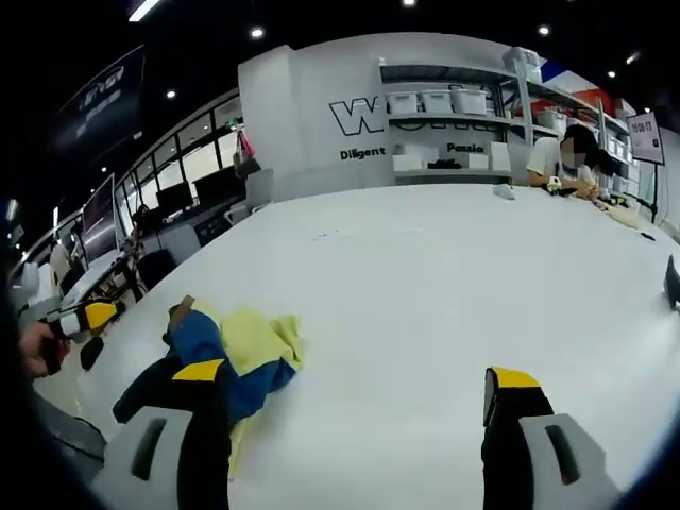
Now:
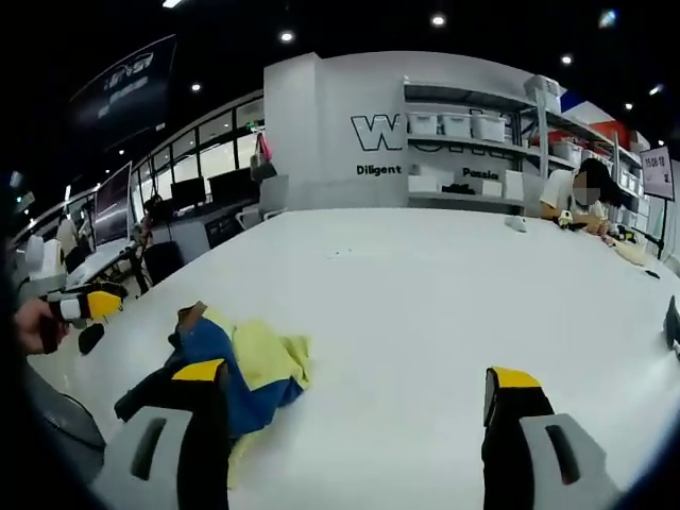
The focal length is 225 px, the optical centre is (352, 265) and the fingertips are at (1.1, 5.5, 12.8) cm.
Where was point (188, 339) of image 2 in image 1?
[177, 332]
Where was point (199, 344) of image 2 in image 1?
[188, 336]
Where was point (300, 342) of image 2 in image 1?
[289, 323]
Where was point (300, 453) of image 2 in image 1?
[295, 435]
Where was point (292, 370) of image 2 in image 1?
[282, 351]
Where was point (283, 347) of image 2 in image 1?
[272, 331]
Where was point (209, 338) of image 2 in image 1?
[198, 328]
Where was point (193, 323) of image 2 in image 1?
[181, 316]
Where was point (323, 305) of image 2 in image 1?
[312, 286]
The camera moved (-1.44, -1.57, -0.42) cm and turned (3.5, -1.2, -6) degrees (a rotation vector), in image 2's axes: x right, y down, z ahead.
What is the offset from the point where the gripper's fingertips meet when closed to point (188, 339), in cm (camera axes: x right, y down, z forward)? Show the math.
In image 1: (177, 332)
Lens distortion: too large to triangulate
Estimated depth ≈ 17.0 cm
Right of the camera ≈ -16.3 cm
Down from the camera ≈ 7.4 cm
Offset = (right, down, depth) - fingertips = (-16.3, 7.4, 17.0) - (1.1, 5.5, 12.8) = (-17.4, 1.9, 4.2) cm
Is that point where the fingertips would close? no
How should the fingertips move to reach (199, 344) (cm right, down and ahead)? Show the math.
In image 1: (188, 336)
Lens distortion: too large to triangulate
Estimated depth ≈ 16.5 cm
Right of the camera ≈ -14.4 cm
Down from the camera ≈ 7.5 cm
Offset = (right, down, depth) - fingertips = (-14.4, 7.5, 16.5) - (1.1, 5.5, 12.8) = (-15.5, 2.0, 3.7) cm
Is that point where the fingertips would close? no
